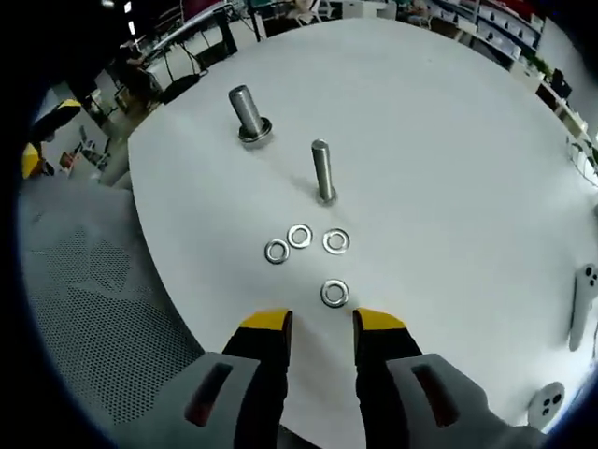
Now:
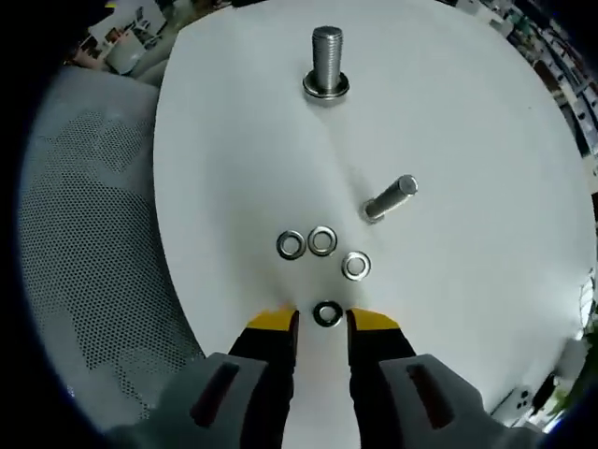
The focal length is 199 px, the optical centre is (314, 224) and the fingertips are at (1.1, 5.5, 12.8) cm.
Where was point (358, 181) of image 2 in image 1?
[306, 182]
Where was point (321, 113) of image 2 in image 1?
[259, 152]
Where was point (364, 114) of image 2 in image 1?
[291, 138]
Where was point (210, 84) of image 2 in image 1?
[170, 167]
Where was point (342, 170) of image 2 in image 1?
[291, 181]
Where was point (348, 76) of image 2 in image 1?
[267, 117]
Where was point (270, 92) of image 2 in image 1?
[217, 154]
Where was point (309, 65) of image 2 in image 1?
[237, 122]
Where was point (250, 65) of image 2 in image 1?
[195, 141]
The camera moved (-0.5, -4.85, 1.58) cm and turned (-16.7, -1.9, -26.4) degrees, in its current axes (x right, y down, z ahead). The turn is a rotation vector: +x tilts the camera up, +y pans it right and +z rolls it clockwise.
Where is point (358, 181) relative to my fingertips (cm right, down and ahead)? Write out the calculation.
In image 1: (306, 182)
Lens distortion: small
With the camera's turn undone = (306, 182) rotated by (16.7, 1.9, 26.4) degrees = (348, 120)
Disparity in y = 120 - 181 = -61 px
Pixels from centre = 120 - 224 = -104 px
Depth = (focal length * move down - pixels from centre * move ahead) / disparity = (199 * (-4.85) - (-104) * 1.58) / (-61) = (-965.15 - (-164.32)) / (-61) = -800.83 / (-61) = 13.1 cm
Right of the camera = (x - centre x) * depth / focal length = (358 - 314) * 13.1 / 199 = 2.9 cm
Down from the camera = (y - centre y) * depth / focal length = (181 - 224) * 13.1 / 199 = -2.8 cm
Offset = (right, down, depth) - fingertips = (2.9, -2.8, 13.1) - (1.1, 5.5, 12.8) = (1.8, -8.3, 0.3) cm
Would the fingertips close on that exact spot? no
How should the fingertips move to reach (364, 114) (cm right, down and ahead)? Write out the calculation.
In image 1: (291, 138)
Lens distortion: too large to triangulate
Depth by eye: about 14.0 cm
Right of the camera: about 4.1 cm
Down from the camera: about -9.0 cm
Offset = (right, down, depth) - fingertips = (4.1, -9.0, 14.0) - (1.1, 5.5, 12.8) = (3.0, -14.5, 1.2) cm
Would the fingertips close on that exact spot? no
